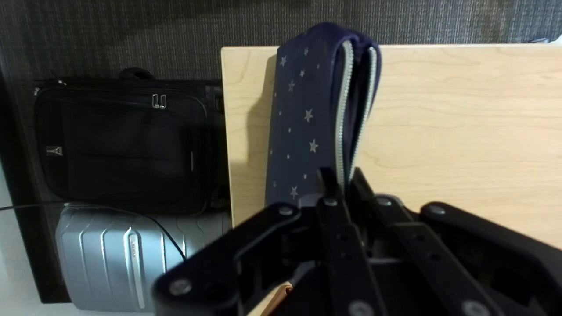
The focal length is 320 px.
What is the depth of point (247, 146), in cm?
28.8
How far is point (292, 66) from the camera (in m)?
0.22
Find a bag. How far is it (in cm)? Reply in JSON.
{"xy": [125, 137], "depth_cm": 80.8}
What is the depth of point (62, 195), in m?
0.86
